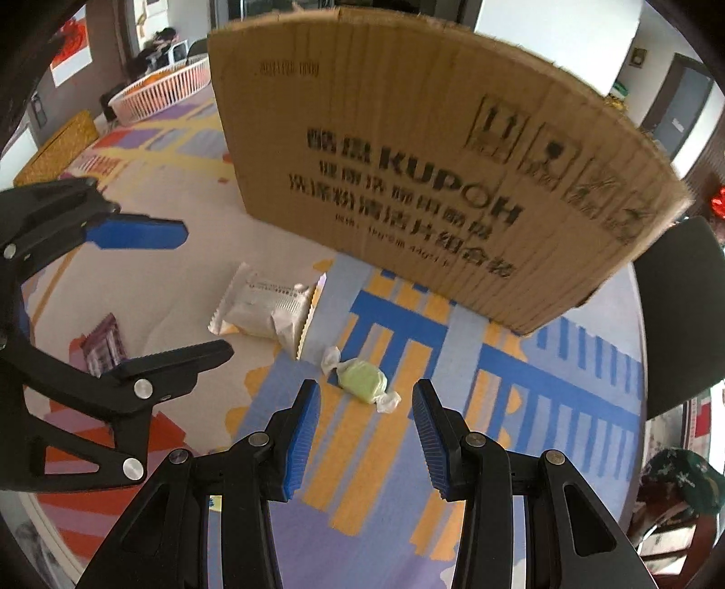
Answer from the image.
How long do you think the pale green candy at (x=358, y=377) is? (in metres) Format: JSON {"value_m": 0.029}
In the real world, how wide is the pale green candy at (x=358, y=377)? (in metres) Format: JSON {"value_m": 0.019}
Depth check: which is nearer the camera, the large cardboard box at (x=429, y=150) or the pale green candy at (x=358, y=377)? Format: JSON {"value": "large cardboard box"}
